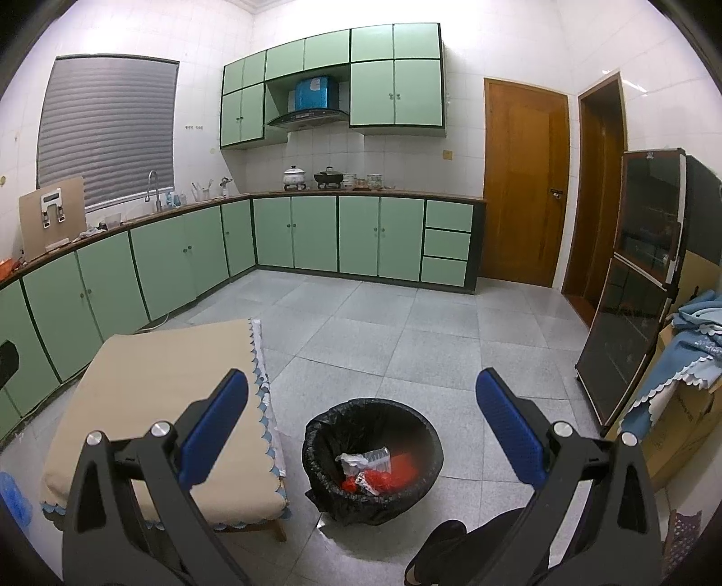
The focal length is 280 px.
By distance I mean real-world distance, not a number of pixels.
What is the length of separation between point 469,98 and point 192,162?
2726mm

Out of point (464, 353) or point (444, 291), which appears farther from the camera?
point (444, 291)

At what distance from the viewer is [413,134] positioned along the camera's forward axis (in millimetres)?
2178

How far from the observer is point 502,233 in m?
2.368

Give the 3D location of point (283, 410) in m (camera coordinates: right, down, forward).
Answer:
(-0.344, 0.491, 1.070)

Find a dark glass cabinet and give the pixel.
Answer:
(631, 289)

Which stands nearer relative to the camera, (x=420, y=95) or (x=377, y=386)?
(x=377, y=386)

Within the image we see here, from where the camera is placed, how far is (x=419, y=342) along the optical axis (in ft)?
5.129

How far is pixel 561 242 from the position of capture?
2194mm

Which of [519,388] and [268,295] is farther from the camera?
[268,295]

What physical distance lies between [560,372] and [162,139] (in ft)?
11.397

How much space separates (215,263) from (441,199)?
1917 millimetres

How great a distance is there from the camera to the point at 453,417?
1.038 m

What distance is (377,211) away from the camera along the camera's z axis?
213.1 cm

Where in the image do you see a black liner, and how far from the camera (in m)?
[372, 460], 0.730 m

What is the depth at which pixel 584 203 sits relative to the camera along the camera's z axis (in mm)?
1842

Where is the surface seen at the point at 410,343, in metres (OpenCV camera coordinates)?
(0.268, 0.275, 1.562)

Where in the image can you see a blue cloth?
(686, 361)

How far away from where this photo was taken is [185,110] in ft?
5.920

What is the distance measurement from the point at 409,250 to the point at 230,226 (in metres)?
1.587

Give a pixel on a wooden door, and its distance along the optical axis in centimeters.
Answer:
(523, 180), 211.3 centimeters
